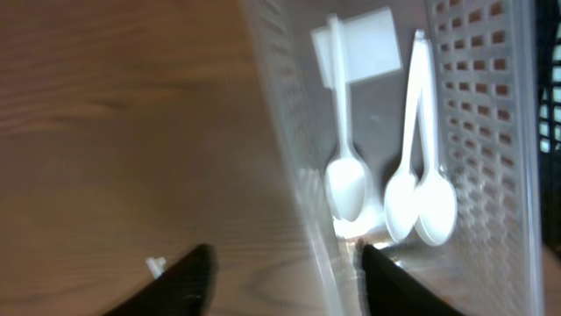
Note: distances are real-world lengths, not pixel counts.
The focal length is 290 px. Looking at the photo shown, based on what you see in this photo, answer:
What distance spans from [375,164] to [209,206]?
168 millimetres

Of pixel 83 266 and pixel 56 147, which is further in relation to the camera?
pixel 83 266

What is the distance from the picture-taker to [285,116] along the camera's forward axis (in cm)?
25.5

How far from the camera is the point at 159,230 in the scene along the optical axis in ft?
1.013

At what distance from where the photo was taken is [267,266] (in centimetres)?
30.2

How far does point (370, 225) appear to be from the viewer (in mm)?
271

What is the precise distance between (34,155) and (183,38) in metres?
0.217

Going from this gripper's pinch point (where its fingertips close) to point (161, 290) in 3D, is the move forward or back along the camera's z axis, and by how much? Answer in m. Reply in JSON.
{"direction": "back", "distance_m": 0.025}

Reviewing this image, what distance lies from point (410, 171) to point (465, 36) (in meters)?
0.113

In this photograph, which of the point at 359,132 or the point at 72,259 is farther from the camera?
the point at 72,259

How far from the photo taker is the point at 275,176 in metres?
0.272

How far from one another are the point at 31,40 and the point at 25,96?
57 mm

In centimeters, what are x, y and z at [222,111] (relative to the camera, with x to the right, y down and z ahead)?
(-5.5, -4.3, 26.2)

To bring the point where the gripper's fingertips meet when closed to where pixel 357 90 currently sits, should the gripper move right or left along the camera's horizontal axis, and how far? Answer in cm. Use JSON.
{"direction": "right", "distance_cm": 6.4}

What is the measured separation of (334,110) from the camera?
24.7 cm

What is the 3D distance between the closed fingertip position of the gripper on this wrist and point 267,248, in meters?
0.210

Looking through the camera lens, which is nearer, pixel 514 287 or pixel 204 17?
pixel 204 17

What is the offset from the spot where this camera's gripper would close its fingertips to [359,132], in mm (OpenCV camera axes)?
(69, -57, 154)

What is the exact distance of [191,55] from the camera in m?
0.251

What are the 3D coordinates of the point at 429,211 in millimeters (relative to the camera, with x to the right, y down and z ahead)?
(130, 48, 252)

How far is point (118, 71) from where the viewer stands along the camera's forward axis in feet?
0.869

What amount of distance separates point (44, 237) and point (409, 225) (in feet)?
1.345

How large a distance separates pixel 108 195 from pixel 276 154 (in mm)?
192

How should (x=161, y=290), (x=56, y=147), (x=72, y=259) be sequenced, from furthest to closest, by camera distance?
(x=72, y=259)
(x=56, y=147)
(x=161, y=290)

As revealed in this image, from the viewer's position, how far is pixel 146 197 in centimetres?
29.9

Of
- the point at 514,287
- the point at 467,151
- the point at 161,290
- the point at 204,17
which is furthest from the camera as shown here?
the point at 514,287

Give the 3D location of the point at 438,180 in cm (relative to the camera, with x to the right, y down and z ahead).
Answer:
(13.5, 1.9, 24.5)
